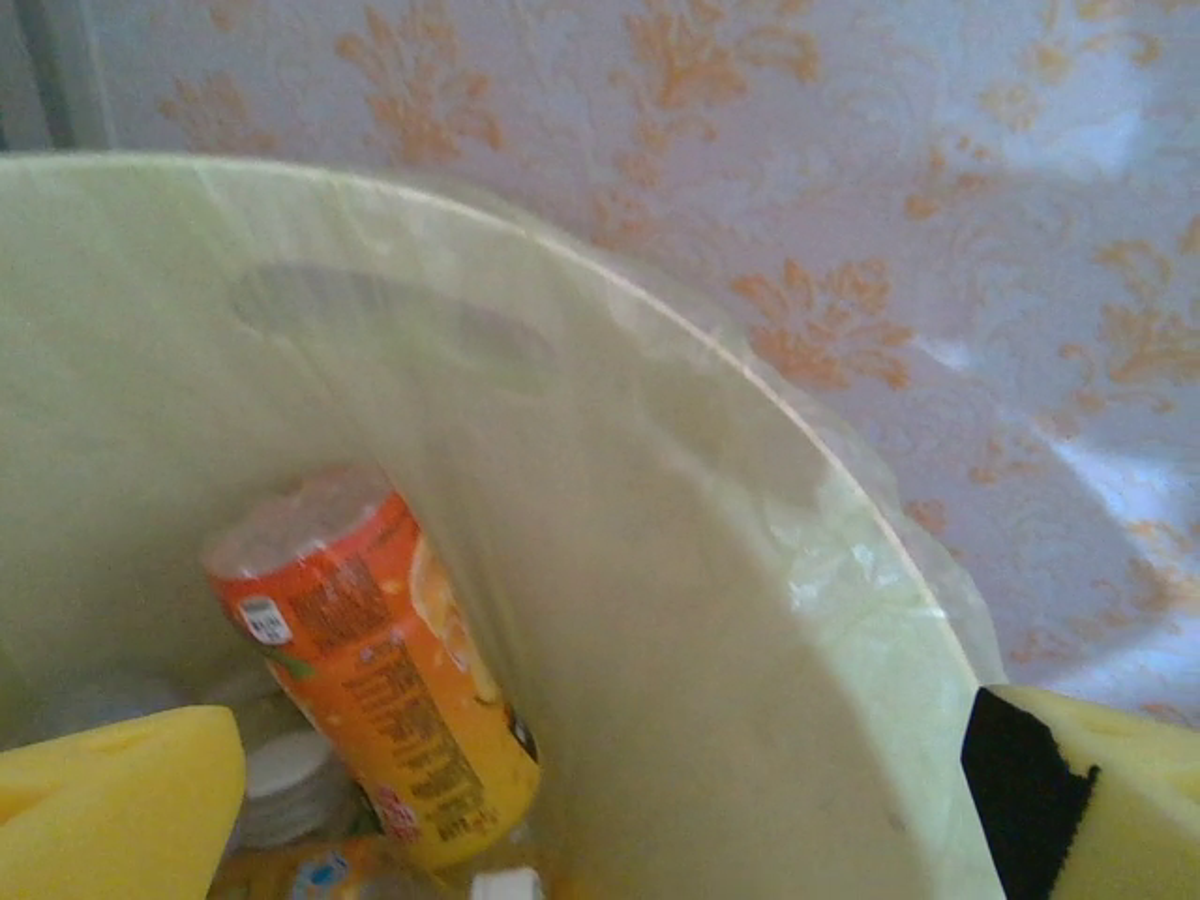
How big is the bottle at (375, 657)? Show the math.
True span ≈ 13.3 cm
Opposite edges: (278, 497), (489, 844)
Span in pixels = sqrt((489 - 278)^2 + (844 - 497)^2) = 406 px
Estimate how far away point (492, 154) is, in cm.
22.8
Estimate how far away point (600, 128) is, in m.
0.21
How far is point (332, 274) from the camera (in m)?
0.18
